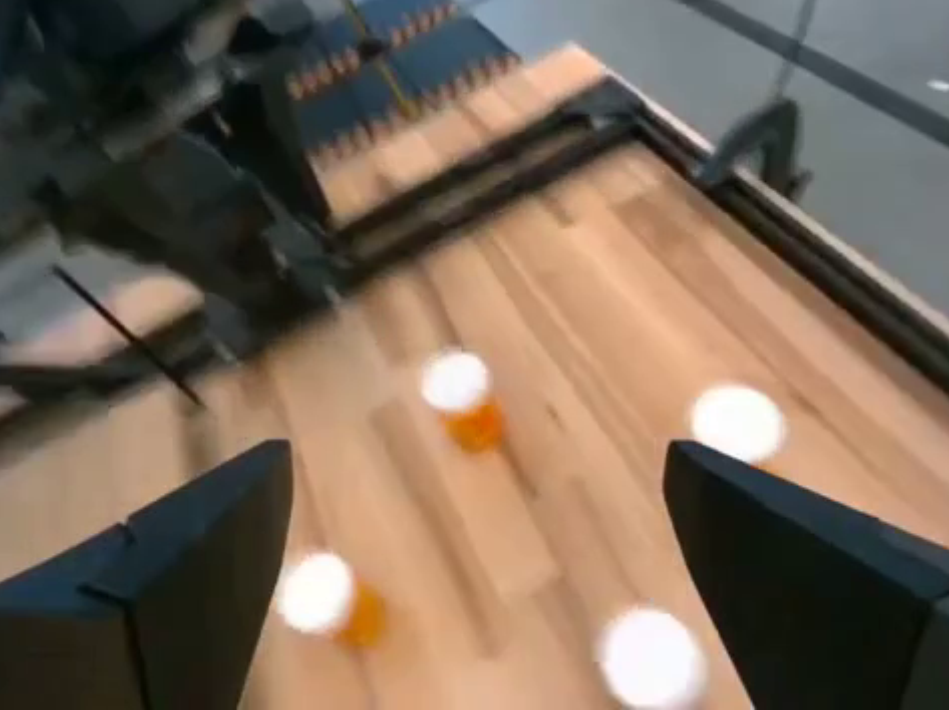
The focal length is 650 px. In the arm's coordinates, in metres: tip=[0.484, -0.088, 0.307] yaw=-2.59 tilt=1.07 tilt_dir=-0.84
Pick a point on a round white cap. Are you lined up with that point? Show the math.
Round white cap: at (315, 590)
Where the gripper would land if lowered vertically: below the image
Error right in the image ≈ -0.156 m
Error up in the image ≈ 0.073 m
Image right, in the arm's axes = (cos(yaw), sin(yaw)) = (cos(-2.59), sin(-2.59)) = (-0.852, -0.524)
Image up, in the arm's axes = (-sin(yaw), cos(yaw)) = (0.524, -0.852)
Move = error right * image right + error up * image up = -0.156 * (-0.852, -0.524) + 0.073 * (0.524, -0.852) = (0.171, 0.020) m
New position = tip + move = (0.484, -0.088) + (0.171, 0.020) = (0.655, -0.068) m
Distance to move = sqrt(0.171^2 + 0.020^2) = 0.172 m
Lined up (within 0.02 m)? 0.172 >= 0.02, so no
